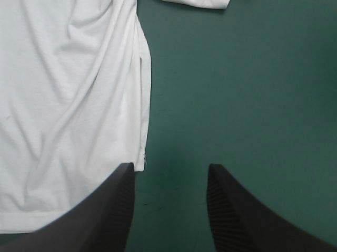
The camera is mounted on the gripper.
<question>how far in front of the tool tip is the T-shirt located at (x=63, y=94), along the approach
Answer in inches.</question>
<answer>9.2 inches</answer>
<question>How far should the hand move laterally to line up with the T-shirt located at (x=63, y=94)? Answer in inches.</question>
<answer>Left 5.6 inches</answer>
